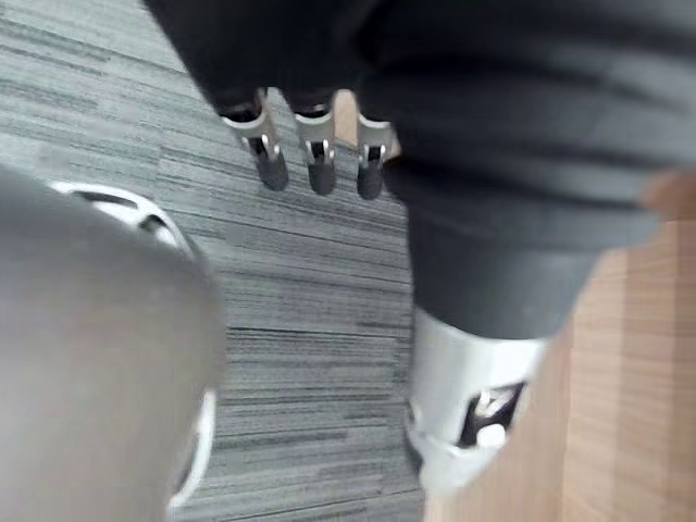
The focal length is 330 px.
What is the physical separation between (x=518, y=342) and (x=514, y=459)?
0.845 m

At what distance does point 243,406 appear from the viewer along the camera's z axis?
55.5 cm

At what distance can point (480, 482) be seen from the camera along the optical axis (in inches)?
27.13

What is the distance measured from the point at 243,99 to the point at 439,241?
5.3cm

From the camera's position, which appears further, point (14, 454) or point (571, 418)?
point (571, 418)

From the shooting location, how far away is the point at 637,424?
64.4 centimetres

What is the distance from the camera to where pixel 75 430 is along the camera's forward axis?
73 millimetres

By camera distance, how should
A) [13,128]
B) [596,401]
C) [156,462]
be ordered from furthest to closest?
[596,401] > [13,128] > [156,462]

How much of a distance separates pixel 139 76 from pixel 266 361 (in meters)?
0.499

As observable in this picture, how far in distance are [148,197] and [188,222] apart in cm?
6.5

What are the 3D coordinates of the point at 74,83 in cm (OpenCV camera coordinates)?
(-41.1, -27.1, 47.6)

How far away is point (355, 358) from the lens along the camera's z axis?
2.121 feet

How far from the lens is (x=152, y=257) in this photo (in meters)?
0.107

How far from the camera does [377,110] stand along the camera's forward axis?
0.186ft

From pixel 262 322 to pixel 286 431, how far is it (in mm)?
198

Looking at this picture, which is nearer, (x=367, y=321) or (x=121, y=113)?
(x=121, y=113)

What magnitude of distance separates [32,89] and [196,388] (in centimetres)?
60.1

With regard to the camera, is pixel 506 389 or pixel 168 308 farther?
pixel 168 308

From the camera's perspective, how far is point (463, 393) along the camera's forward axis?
7.7 cm

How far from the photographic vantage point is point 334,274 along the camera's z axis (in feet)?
2.089

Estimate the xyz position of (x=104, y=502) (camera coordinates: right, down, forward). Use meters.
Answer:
(-0.062, 0.058, 0.080)

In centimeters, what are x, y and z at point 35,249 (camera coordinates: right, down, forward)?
(-7.2, -0.4, 7.3)

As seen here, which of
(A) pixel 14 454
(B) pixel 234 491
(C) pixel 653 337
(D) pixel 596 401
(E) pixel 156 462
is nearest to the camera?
(A) pixel 14 454
